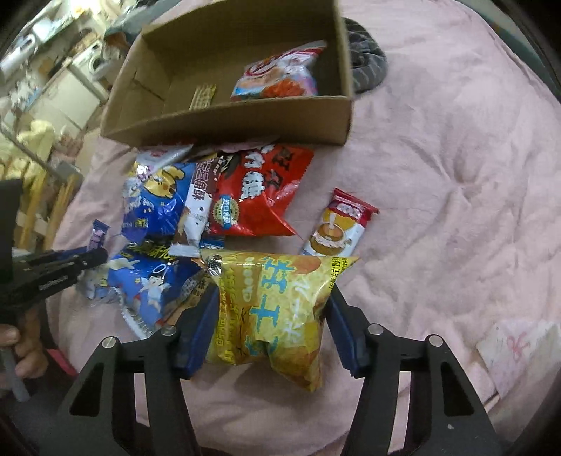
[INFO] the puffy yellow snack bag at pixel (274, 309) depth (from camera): 9.8 cm
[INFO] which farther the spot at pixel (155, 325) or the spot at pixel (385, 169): the spot at pixel (385, 169)
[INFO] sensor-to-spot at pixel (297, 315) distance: 9.4 cm
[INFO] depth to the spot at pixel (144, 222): 15.0 cm
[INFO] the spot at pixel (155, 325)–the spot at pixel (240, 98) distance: 21.9 cm
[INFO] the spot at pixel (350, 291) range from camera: 15.7 cm
